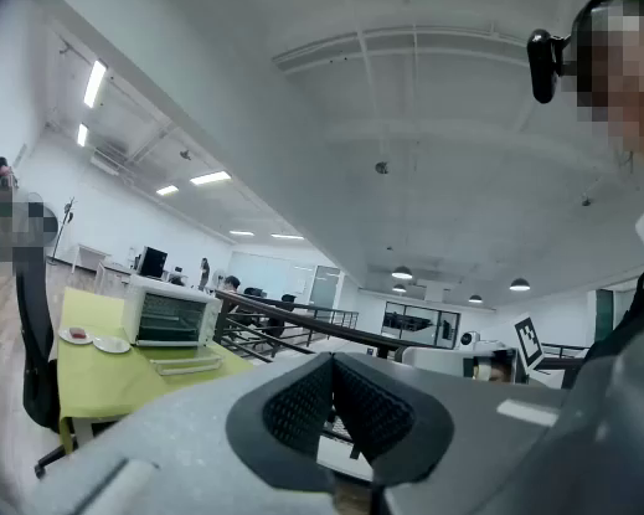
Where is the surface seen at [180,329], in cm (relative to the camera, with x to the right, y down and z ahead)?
(-71.8, 35.9, 78.8)

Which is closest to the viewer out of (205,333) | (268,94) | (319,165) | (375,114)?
(205,333)

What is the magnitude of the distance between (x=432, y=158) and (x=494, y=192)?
54.18 inches

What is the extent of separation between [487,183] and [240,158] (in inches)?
140.72

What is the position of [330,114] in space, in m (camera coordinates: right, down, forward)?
(0.103, -1.995, 2.250)

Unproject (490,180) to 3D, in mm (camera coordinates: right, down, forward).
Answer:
(2724, -1280, 2267)

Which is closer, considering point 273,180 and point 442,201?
point 273,180

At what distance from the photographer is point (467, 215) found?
3.111m

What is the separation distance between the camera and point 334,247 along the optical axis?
12.835 feet

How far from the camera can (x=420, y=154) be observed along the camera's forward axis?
7.821ft

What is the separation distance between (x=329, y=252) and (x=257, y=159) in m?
2.423

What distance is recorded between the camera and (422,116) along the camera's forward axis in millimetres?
1878

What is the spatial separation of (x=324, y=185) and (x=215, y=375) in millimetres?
2945

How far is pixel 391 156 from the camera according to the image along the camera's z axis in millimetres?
2586

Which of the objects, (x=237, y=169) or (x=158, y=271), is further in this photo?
(x=158, y=271)

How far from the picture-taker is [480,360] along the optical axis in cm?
12.9

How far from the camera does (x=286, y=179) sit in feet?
7.313

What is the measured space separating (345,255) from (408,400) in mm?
4556

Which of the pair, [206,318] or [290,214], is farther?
[290,214]

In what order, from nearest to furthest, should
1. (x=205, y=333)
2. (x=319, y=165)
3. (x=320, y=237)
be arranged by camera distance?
(x=205, y=333)
(x=319, y=165)
(x=320, y=237)

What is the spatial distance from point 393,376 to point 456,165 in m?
3.363

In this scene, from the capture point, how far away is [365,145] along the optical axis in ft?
8.413

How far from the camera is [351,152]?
2.730 meters
